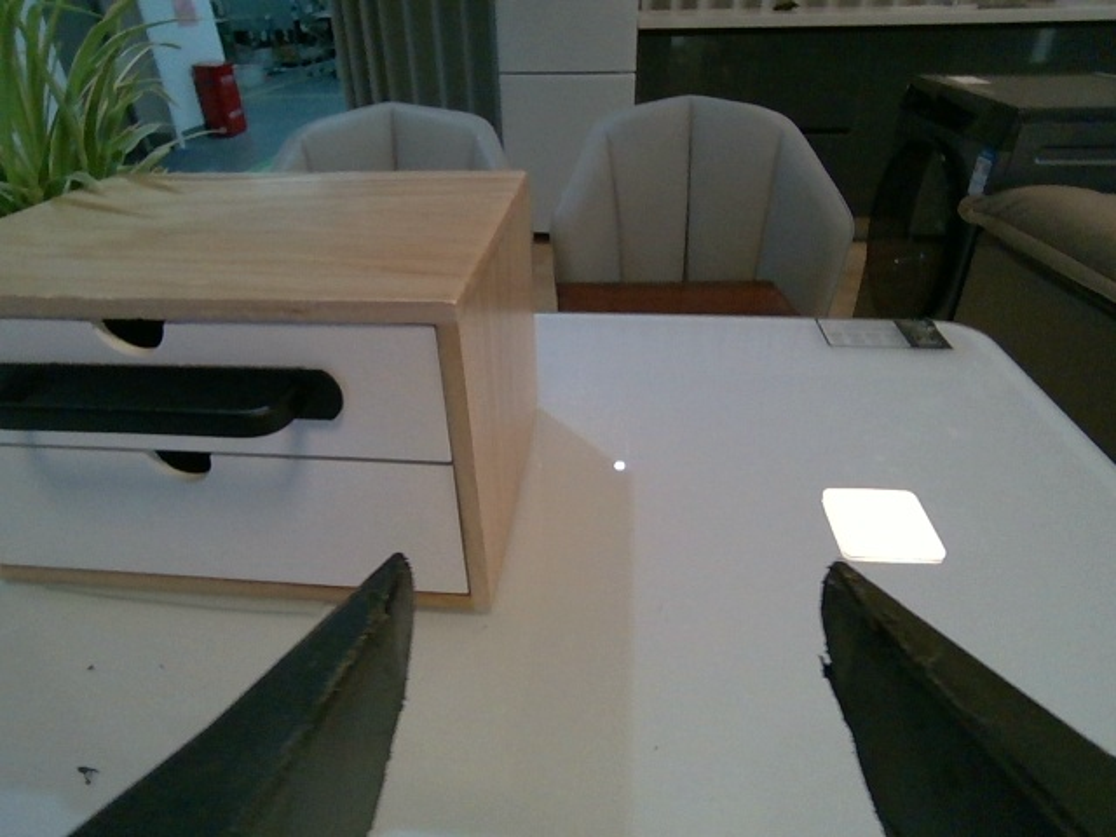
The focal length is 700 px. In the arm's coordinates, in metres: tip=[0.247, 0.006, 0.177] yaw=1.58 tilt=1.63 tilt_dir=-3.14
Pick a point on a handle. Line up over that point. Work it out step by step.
Handle: at (238, 401)
Where the gripper would land: below the image
Error right in the image: about -0.172 m
Error up in the image: about 0.239 m
Image right, in the arm's axes = (cos(yaw), sin(yaw)) = (cos(1.58), sin(1.58)) = (-0.009, 1.000)
Image up, in the arm's axes = (-sin(yaw), cos(yaw)) = (-1.000, -0.009)
Move = error right * image right + error up * image up = -0.172 * (-0.009, 1.000) + 0.239 * (-1.000, -0.009) = (-0.237, -0.174) m
New position = tip + move = (0.247, 0.006) + (-0.237, -0.174) = (0.010, -0.168) m
Distance to move = sqrt((-0.237)^2 + (-0.174)^2) = 0.294 m
Lined up before moving (within 0.02 m)? 0.294 >= 0.02, so no
